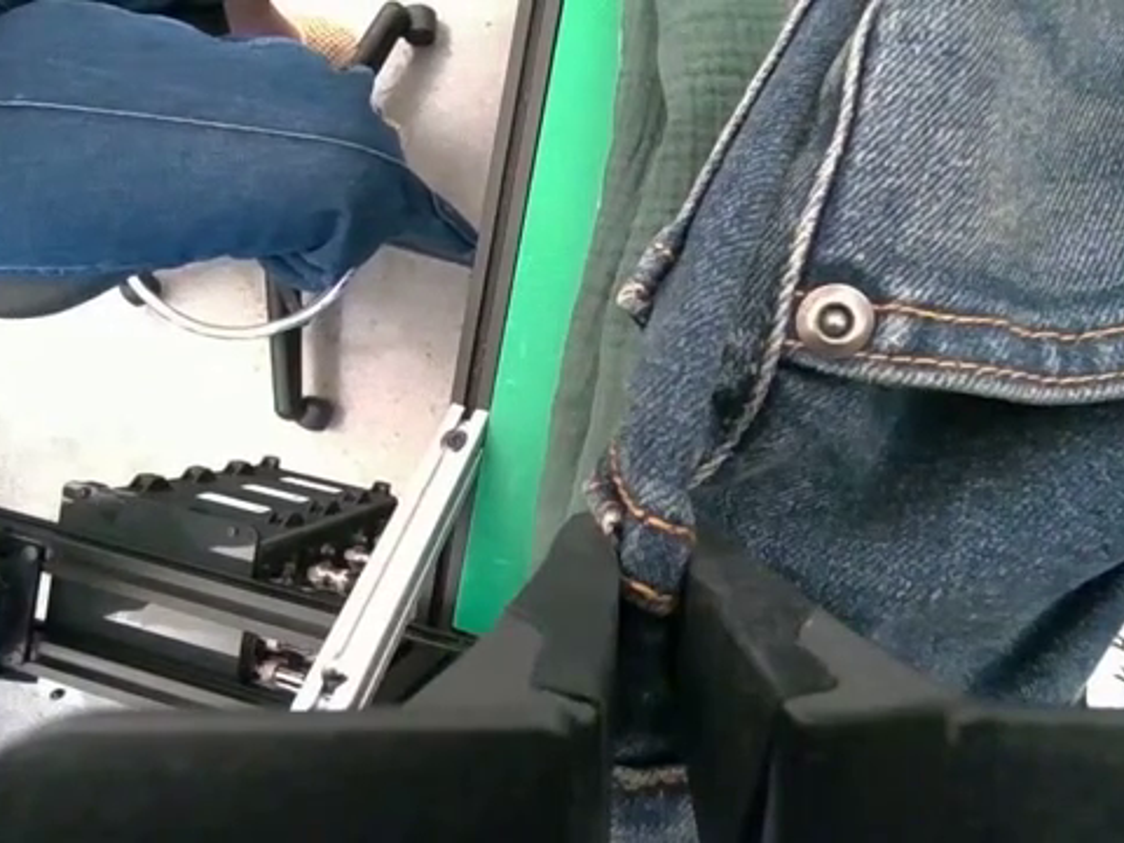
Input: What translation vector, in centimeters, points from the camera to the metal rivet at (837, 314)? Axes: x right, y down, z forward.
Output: (3.6, -1.5, 10.3)
